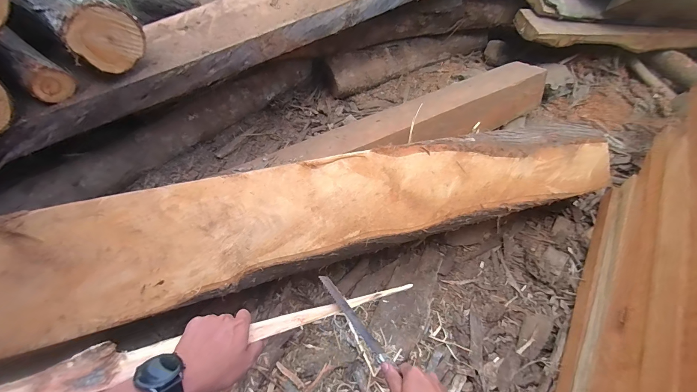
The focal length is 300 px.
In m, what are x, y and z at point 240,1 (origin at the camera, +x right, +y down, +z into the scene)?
(-0.418, -0.755, 1.152)

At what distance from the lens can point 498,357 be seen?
81.4 cm

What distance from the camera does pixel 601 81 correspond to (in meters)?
1.679

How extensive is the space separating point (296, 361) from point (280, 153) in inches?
28.36

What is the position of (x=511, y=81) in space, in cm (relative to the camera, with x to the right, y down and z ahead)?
(70.8, -49.6, 128.8)

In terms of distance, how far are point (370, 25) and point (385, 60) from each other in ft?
0.577

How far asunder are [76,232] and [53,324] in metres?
0.187

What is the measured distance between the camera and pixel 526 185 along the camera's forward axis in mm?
923

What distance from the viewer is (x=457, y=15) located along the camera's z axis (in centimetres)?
153.1

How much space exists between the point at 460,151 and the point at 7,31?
1.321 m

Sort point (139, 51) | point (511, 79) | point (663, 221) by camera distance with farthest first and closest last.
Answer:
point (511, 79), point (139, 51), point (663, 221)

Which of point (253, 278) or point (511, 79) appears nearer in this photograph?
point (253, 278)

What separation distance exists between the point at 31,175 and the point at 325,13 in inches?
45.67

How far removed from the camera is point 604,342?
67.0cm

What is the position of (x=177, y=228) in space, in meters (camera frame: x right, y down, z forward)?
(-0.394, 0.074, 0.682)

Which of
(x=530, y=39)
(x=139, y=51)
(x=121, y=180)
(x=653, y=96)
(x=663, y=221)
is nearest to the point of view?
(x=663, y=221)

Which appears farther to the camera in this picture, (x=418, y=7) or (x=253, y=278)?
(x=418, y=7)

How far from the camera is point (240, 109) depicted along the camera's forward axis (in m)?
1.350

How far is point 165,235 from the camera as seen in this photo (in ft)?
2.216

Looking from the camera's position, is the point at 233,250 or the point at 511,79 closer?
the point at 233,250

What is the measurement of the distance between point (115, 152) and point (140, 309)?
2.412 feet

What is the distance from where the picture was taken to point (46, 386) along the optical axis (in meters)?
0.317

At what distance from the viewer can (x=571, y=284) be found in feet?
3.075
